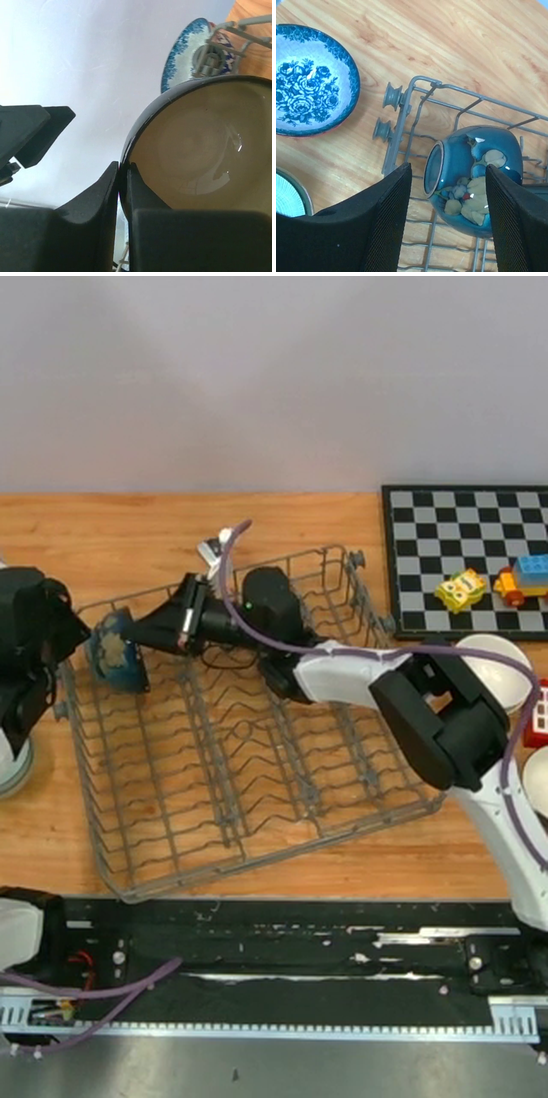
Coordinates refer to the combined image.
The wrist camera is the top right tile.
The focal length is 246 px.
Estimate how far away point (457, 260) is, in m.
0.342
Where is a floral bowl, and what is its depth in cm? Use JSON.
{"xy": [290, 79], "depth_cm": 27.7}
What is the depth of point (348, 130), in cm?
31.8
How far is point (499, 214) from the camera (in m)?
0.105
